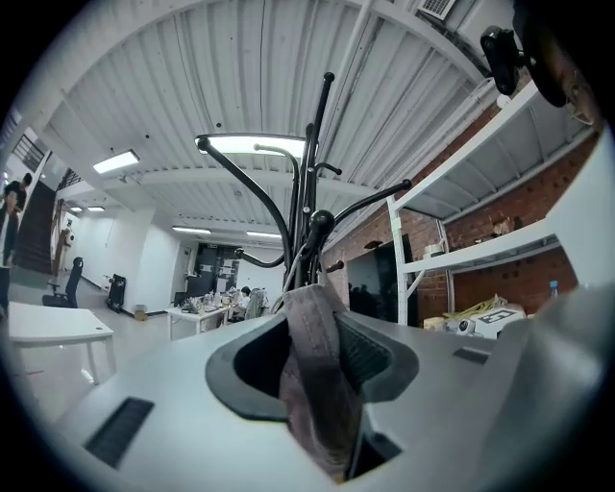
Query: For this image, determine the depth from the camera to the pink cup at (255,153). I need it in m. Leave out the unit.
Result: Can't see any pink cup
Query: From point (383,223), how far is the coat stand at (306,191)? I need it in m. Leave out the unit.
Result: 2.07
